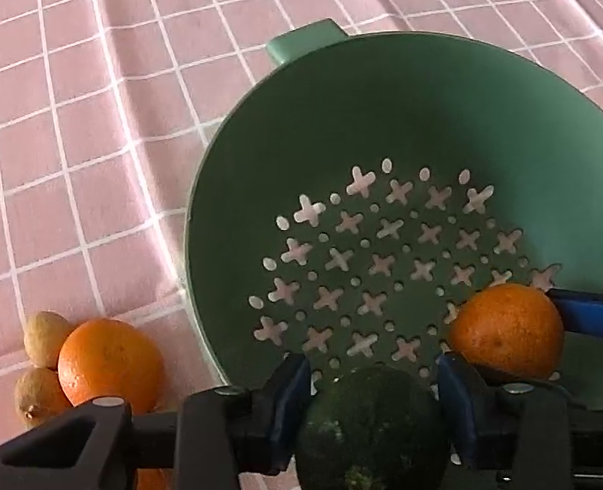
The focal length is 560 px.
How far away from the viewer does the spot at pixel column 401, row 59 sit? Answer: Estimated at 22.9 centimeters.
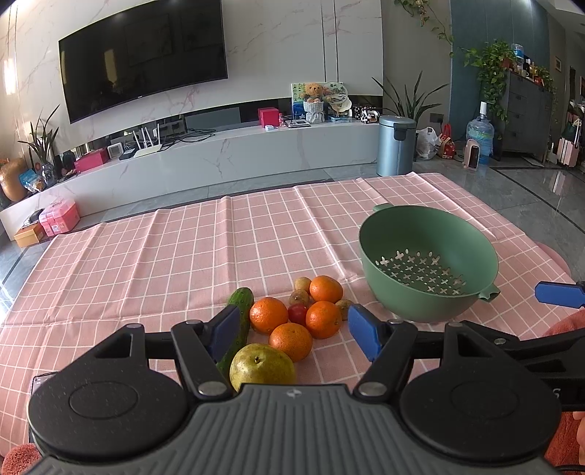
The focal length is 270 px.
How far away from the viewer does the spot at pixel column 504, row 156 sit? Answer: Estimated at 211.5 centimeters.
